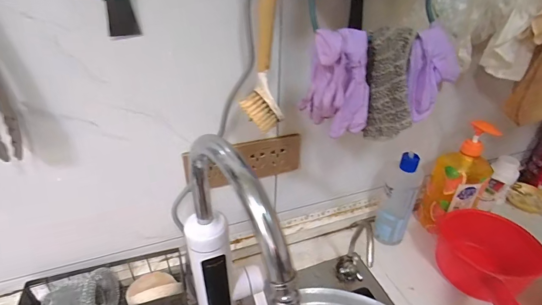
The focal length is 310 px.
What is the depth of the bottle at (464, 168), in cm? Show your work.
Edge pixels: (487, 122), (431, 231)
Physical size ≈ 25.2 cm
Apparent size = sqrt((487 - 431)^2 + (231 - 122)^2) = 123 px
Distance = focal length * physical size / apparent size = 310 * 25.2 / 123 = 63.5 cm
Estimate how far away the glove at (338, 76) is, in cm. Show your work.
Edge pixels: (342, 28), (332, 137)
Physical size ≈ 12.8 cm
Apparent size = sqrt((342 - 332)^2 + (137 - 28)^2) = 109 px
Distance = focal length * physical size / apparent size = 310 * 12.8 / 109 = 36.4 cm
